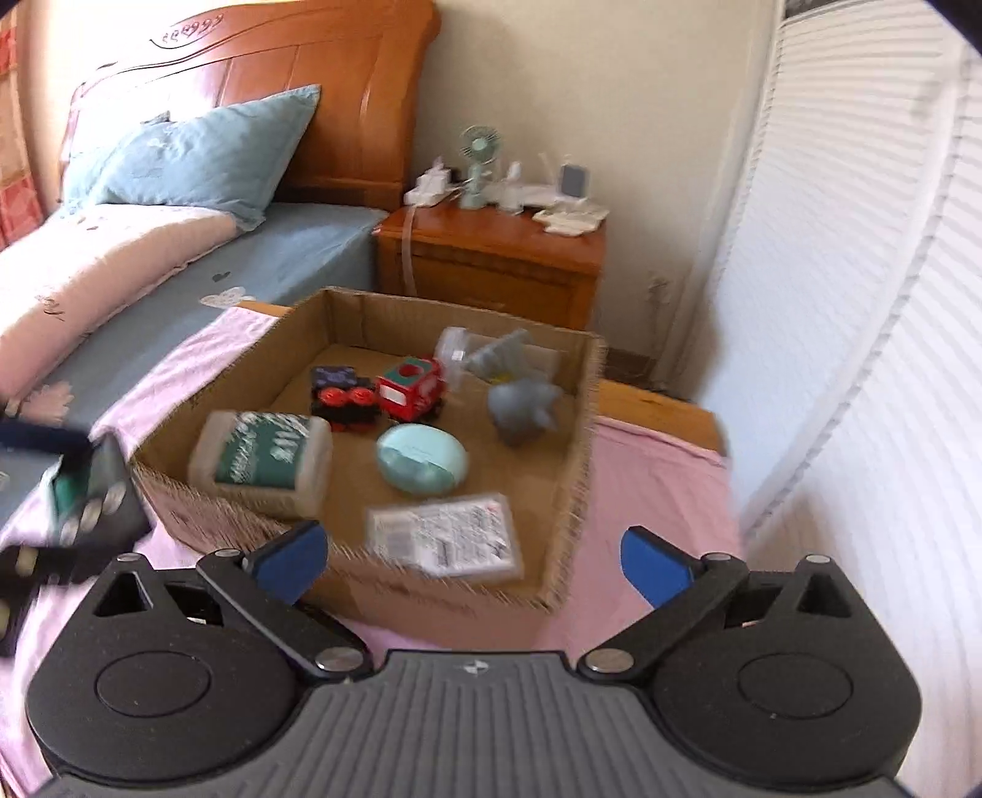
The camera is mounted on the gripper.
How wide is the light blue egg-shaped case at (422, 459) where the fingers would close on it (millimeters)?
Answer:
58mm.
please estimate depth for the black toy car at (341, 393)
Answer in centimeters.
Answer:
31.7cm.
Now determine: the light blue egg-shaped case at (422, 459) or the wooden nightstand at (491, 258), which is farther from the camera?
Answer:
The wooden nightstand.
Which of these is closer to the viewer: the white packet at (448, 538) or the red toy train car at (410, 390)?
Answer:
The white packet.
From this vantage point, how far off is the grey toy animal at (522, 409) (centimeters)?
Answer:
29.9cm.
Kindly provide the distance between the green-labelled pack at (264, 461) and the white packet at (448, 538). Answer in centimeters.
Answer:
11.7cm.
